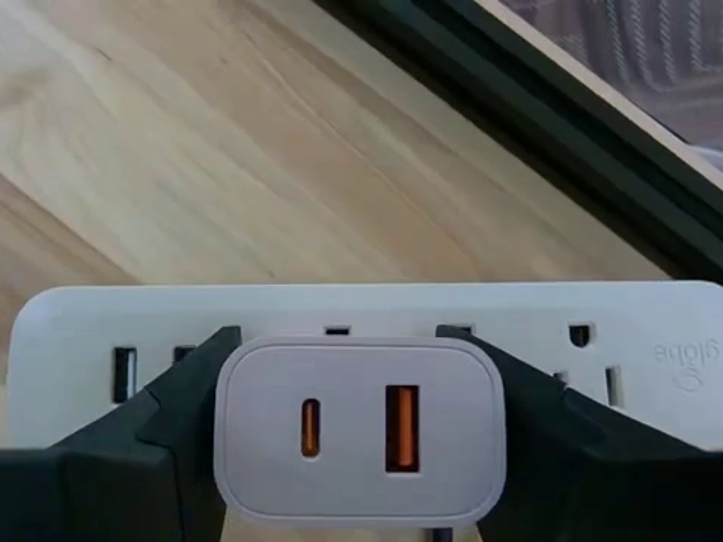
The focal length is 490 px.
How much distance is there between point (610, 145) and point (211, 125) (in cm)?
10.7

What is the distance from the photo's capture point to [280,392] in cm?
7.0

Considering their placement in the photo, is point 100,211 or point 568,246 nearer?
point 100,211

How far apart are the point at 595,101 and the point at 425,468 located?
113 millimetres

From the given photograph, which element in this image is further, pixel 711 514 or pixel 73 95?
pixel 73 95

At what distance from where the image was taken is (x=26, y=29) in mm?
114

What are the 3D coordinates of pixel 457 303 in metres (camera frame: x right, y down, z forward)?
(0.019, 0.007, 0.102)

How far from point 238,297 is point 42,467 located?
0.064 m

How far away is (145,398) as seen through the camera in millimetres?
67

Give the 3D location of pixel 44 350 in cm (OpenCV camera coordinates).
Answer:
(-6.3, 1.6, 9.2)

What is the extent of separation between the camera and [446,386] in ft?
0.240

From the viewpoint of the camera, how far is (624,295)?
109 millimetres

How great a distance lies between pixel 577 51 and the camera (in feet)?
0.450

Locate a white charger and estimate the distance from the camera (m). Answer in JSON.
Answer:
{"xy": [359, 425], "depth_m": 0.071}

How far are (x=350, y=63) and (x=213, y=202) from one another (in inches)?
2.05

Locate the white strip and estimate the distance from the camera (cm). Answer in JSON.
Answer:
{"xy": [398, 309], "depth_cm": 10.0}

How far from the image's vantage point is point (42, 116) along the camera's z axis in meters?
0.115

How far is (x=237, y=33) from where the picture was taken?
125mm
